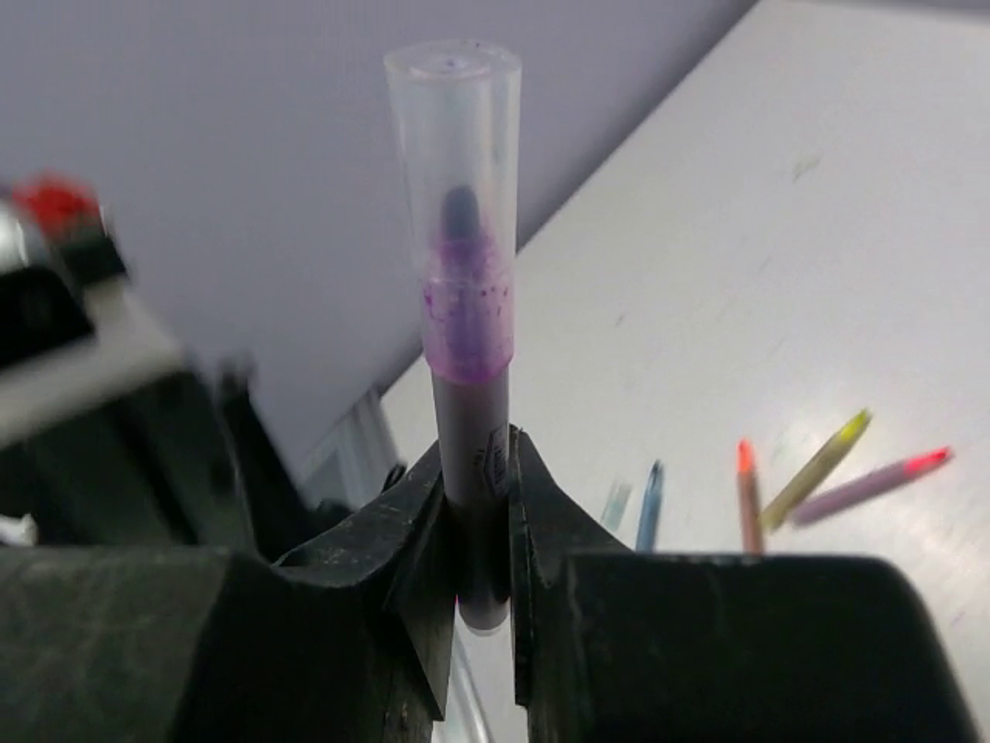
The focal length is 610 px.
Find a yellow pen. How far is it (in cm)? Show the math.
Pixel: (843, 440)
Opposite edges: (763, 527), (868, 413)
Size in the image = √((868 − 763)² + (527 − 413)²) = 155 px
Real size ≈ 10.7 cm
Distance = focal length × real size / size in the image = 610 × 10.7 / 155 = 42.1 cm
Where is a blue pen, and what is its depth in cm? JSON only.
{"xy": [655, 486], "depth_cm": 50.5}
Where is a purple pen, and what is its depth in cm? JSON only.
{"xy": [888, 479], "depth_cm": 39.1}
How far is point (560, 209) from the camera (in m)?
0.777
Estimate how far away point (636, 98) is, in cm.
76.7
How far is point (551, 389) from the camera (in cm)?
63.9
